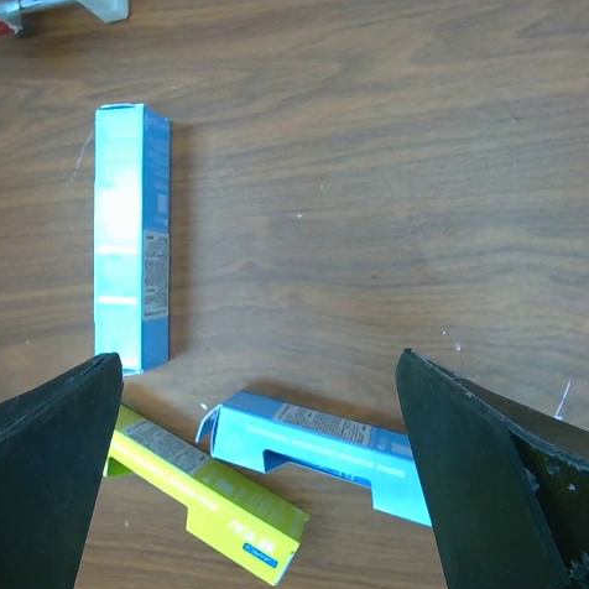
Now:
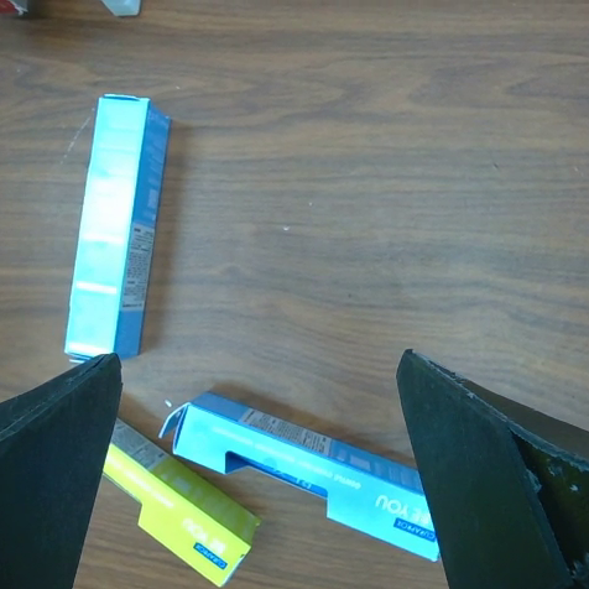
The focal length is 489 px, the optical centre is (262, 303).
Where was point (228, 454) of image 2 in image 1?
[266, 453]
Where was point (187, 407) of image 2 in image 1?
[219, 409]
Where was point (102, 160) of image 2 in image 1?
[106, 172]
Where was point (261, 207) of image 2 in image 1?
[272, 197]
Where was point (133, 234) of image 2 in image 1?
[146, 242]
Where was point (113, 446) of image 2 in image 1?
[151, 453]
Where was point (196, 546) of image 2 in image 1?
[245, 546]
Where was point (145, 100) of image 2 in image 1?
[140, 106]
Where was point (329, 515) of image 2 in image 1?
[375, 506]
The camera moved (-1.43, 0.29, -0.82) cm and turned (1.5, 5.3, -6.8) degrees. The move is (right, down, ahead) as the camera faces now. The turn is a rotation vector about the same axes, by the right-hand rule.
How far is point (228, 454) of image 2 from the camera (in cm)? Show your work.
Match in image 1: (266, 453)
Lens distortion: small
Corrected for the turn = (266, 453) rotated by (-1.5, -5.3, 6.8) degrees = (202, 465)
Shift in x = 202 − 228 = -26 px
Pixels from centre = 202 − 262 = -60 px
Depth = (focal length × move right − pixels from centre × move ahead) / shift = (489 × (-1.43) − (-60) × (-0.82)) / (-26) = (-699.27 − 49.2) / (-26) = -748.47 / (-26) = 28.8 cm
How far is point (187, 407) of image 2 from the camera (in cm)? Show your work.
Match in image 1: (219, 409)
Lens distortion: small
Corrected for the turn = (219, 409) rotated by (-1.5, -5.3, 6.8) degrees = (159, 415)
Shift in x = 159 − 187 = -28 px
Pixels from centre = 159 − 262 = -103 px
Depth = (focal length × move right − pixels from centre × move ahead) / shift = (489 × (-1.43) − (-103) × (-0.82)) / (-28) = (-699.27 − 84.46) / (-28) = -783.73 / (-28) = 28.0 cm
